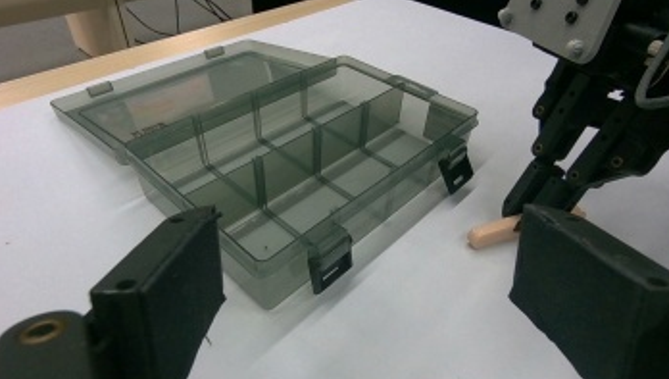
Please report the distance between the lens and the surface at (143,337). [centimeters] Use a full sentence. Seen from the camera, the surface at (143,337) lies at a depth of 6.6 centimeters.
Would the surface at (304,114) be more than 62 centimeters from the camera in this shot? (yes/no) no
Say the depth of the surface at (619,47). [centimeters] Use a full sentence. The z-distance from the camera to the surface at (619,47) is 18.5 centimeters.
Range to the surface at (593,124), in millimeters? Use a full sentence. From the lens, the surface at (593,124) is about 231 millimeters away.
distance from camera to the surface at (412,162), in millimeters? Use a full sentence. The surface at (412,162) lies at roughly 248 millimeters from the camera.
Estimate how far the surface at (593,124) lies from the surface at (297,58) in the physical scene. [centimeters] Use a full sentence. The segment joining the surface at (297,58) and the surface at (593,124) has a length of 30.4 centimeters.
